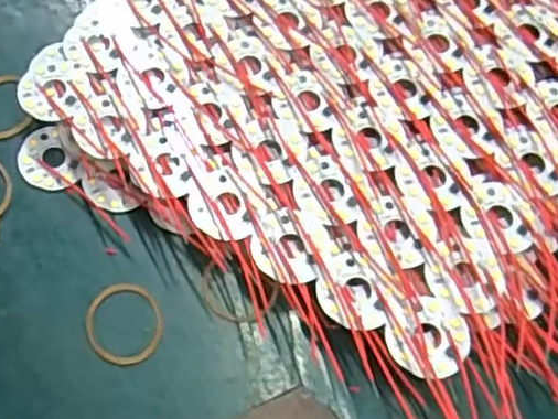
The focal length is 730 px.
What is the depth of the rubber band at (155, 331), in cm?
29.9
